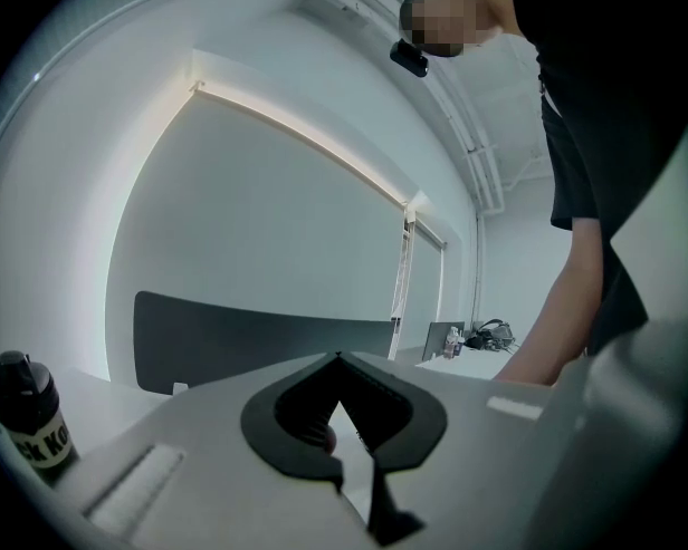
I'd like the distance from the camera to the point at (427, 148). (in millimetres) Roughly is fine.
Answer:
1137 mm
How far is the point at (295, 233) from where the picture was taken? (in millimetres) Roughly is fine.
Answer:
614 mm
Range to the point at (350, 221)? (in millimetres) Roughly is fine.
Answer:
781 mm
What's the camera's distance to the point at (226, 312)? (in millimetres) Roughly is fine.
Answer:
322 mm
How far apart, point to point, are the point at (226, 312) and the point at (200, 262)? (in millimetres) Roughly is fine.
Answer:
234 mm
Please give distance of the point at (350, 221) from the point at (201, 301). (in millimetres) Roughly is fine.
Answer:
678 mm
